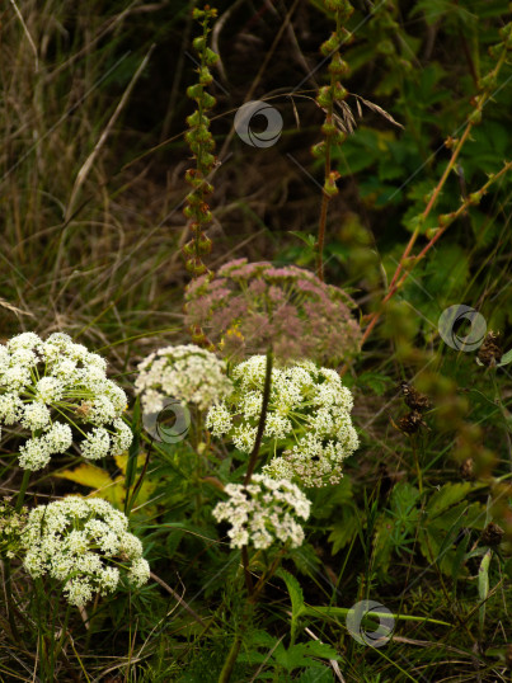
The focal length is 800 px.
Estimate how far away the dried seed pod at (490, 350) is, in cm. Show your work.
Endpoints: (498, 332), (481, 366)
Actual size ≈ 11.1 cm
Apparent size = √((498 - 481)² + (366 - 332)²) = 38 px
Distance from the camera = focal length × actual size / apparent size = 800 × 11.1 / 38 = 233.7 cm
